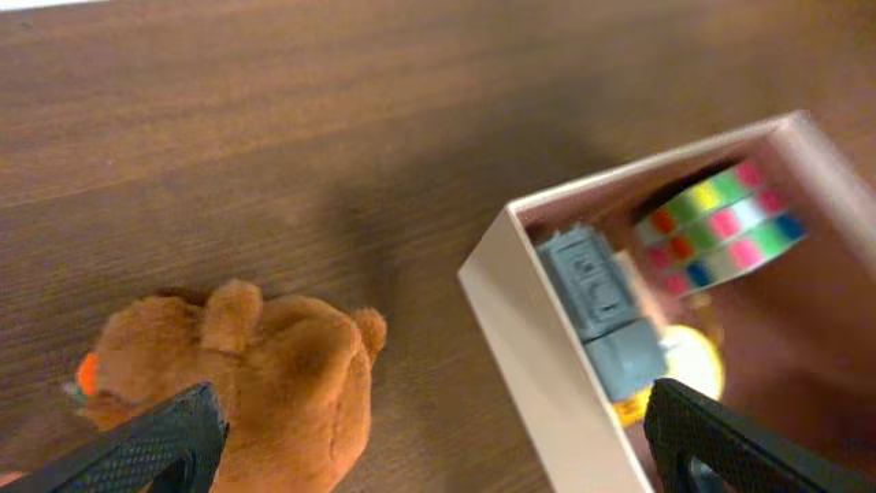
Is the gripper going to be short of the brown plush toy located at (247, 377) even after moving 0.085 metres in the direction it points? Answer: no
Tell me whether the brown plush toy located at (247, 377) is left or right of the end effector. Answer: left
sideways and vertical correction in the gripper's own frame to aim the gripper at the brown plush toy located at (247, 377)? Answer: left by 0.070 metres and down by 0.042 metres
